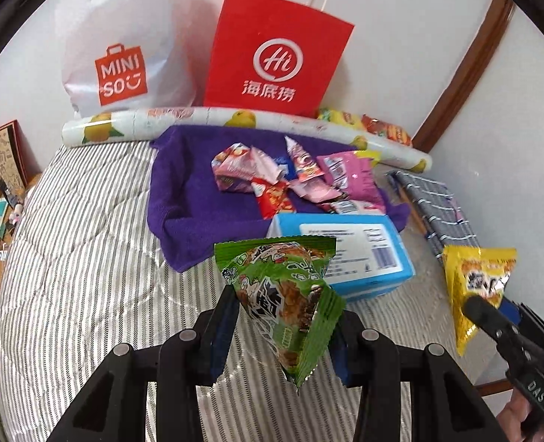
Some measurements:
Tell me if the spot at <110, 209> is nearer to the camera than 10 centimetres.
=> nope
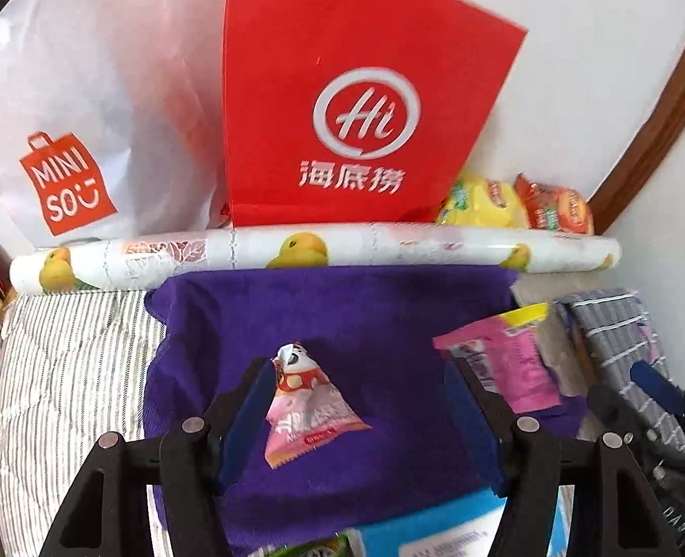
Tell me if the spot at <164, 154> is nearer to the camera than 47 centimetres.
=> yep
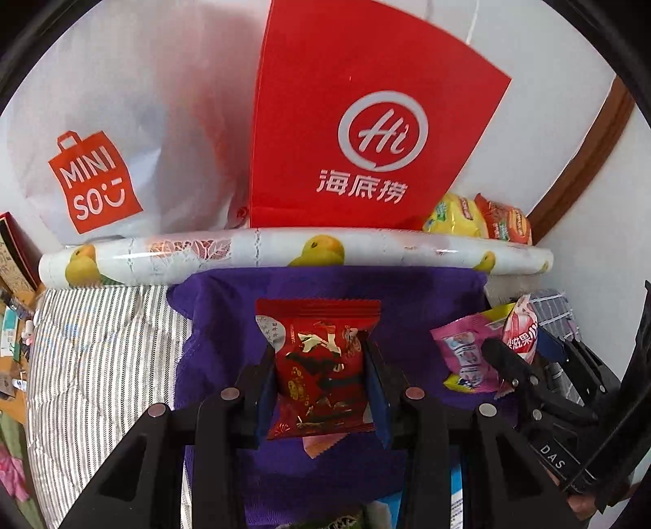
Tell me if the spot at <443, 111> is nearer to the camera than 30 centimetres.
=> yep
